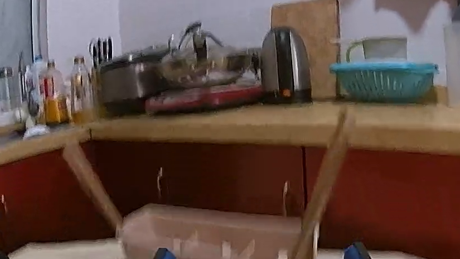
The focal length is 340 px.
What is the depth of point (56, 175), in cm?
88.9
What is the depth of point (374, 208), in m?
0.575
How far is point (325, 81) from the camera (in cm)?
104.7
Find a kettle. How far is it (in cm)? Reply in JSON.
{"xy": [284, 68], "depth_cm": 89.8}
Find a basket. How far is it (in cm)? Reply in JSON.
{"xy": [362, 80], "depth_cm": 81.9}
